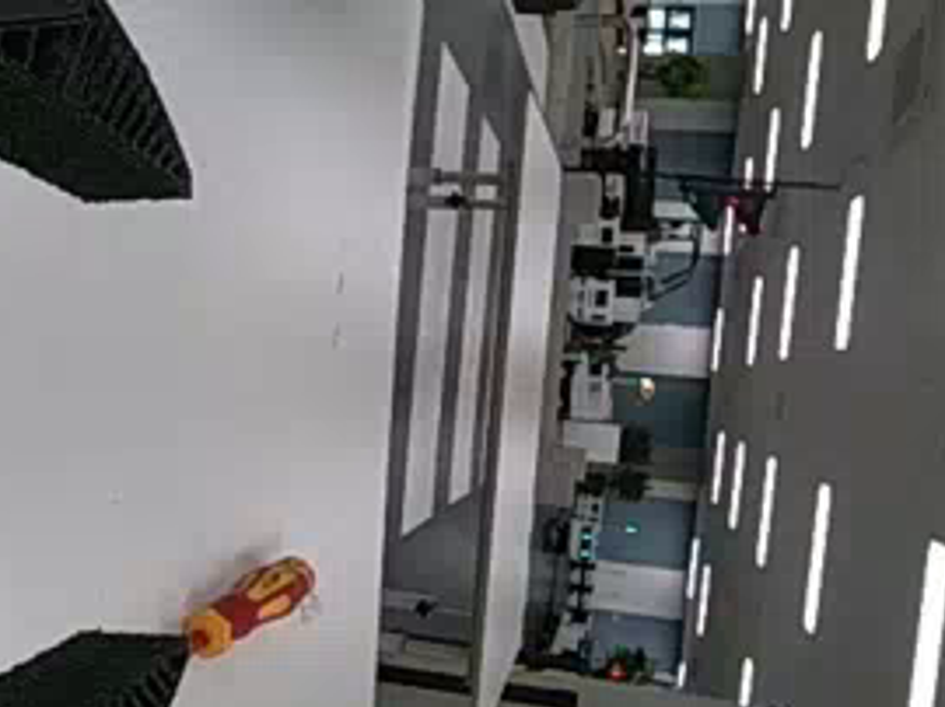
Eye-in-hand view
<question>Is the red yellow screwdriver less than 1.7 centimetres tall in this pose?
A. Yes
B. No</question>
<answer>B. No</answer>
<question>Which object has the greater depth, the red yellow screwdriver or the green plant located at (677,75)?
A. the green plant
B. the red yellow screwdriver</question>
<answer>A. the green plant</answer>
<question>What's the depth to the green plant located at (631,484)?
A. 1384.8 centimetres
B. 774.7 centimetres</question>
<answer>A. 1384.8 centimetres</answer>
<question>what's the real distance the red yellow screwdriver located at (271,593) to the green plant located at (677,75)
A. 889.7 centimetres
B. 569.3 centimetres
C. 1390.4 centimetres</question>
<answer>C. 1390.4 centimetres</answer>
